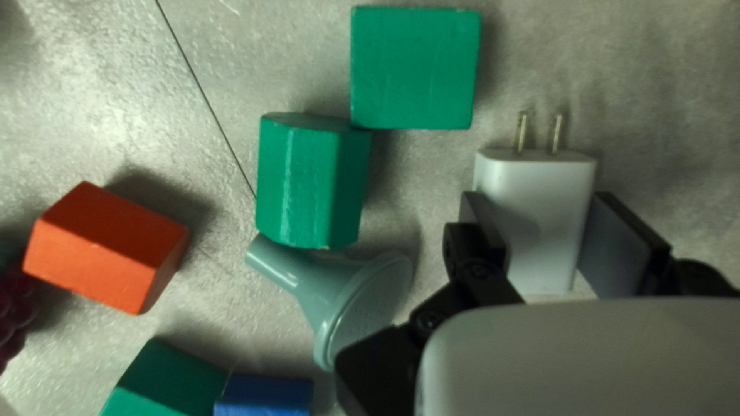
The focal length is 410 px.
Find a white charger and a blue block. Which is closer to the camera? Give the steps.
White charger: at (535, 182), depth ~ 14.8 cm
Blue block: at (258, 396), depth ~ 18.2 cm
Compare the depths: 14.8 < 18.2
Closer to the camera: white charger
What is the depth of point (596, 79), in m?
0.16
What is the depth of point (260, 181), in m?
0.14
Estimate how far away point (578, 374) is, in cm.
6.8
